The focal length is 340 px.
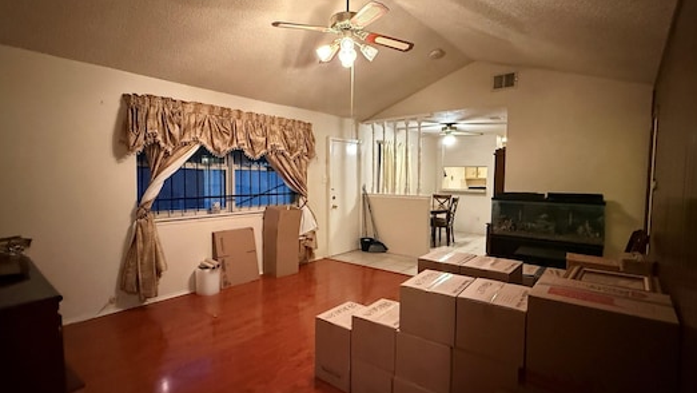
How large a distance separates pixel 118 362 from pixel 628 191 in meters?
5.13

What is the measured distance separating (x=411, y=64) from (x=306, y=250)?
3.02 m

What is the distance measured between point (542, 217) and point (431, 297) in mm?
3017

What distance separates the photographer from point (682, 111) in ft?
5.21

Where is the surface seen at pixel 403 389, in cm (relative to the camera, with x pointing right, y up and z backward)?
(30, -106, -188)

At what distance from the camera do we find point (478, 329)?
5.33 ft

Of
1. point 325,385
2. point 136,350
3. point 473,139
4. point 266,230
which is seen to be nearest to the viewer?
point 325,385

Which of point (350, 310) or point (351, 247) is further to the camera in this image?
point (351, 247)

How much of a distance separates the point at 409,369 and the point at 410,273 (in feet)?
9.47

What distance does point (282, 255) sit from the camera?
4.50 metres

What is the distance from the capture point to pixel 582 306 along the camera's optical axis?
132cm

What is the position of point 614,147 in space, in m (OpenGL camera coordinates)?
(2.98, 0.55, -3.87)

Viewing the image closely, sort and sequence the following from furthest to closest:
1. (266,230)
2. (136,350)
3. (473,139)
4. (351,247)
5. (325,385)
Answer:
(473,139) > (351,247) > (266,230) > (136,350) > (325,385)

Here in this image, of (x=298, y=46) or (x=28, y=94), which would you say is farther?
(x=298, y=46)

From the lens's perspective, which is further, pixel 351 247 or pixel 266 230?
pixel 351 247

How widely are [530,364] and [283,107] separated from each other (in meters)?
4.20

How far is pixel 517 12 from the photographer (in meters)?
2.64

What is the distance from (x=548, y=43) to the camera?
3181mm

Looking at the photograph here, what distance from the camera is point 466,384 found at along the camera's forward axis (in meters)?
1.67

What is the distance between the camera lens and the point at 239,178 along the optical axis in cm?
443

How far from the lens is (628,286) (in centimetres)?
162

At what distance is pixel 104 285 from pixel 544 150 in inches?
202

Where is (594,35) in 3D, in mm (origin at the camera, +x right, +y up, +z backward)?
(1895, 1243, -2650)
